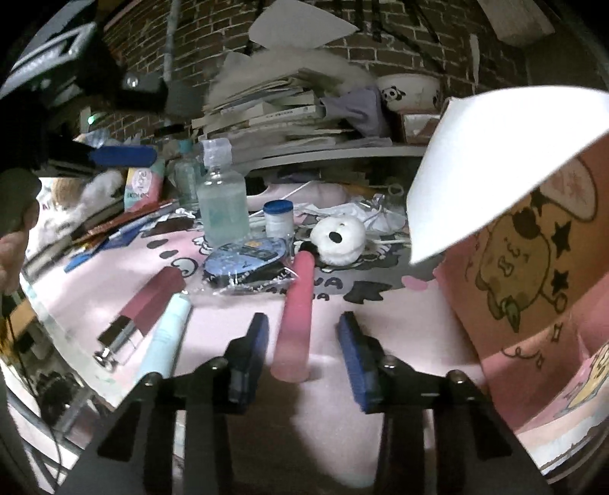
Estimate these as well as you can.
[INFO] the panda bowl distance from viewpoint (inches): 10.1
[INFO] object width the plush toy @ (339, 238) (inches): 1.7
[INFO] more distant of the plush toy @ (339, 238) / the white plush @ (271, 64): white plush
